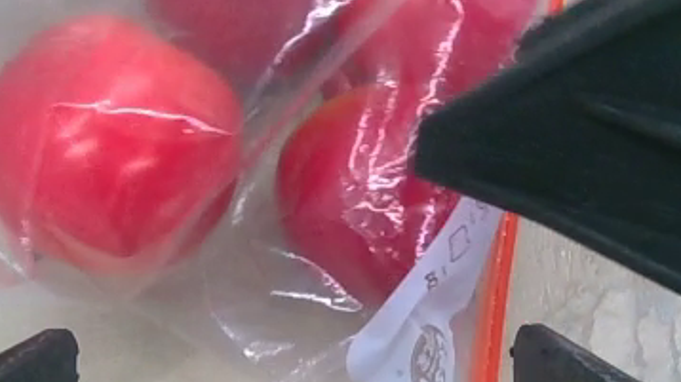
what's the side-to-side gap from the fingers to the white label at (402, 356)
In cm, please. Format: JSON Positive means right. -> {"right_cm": 3}
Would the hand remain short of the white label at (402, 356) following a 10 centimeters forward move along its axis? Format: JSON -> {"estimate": false}
